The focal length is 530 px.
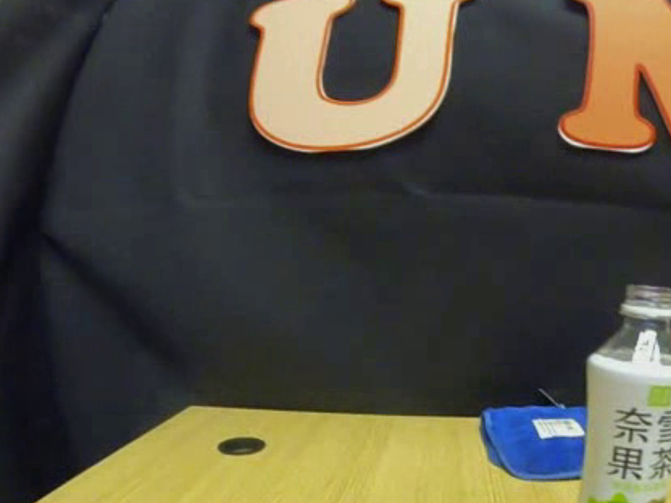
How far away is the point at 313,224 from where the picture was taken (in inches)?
27.00

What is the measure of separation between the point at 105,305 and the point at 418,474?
1.810 ft

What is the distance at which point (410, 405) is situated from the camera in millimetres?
653

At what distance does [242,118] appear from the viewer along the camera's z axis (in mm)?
723

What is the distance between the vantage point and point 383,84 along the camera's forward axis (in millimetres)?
674

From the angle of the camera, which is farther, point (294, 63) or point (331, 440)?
point (294, 63)

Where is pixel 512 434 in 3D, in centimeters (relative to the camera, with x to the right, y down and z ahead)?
(19.6, 23.2, 52.0)

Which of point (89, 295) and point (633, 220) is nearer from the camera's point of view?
point (633, 220)

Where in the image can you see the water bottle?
(636, 448)

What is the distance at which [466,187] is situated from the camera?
639 mm

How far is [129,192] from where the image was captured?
752 millimetres

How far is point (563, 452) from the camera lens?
1.513 ft

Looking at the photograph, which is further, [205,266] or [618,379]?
[205,266]

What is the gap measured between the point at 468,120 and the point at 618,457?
532 millimetres

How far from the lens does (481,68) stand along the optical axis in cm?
63.8

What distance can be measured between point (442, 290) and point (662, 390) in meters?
0.443

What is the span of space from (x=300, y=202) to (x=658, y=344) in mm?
533

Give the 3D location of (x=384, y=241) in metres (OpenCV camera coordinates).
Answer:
(0.062, -0.015, 0.663)
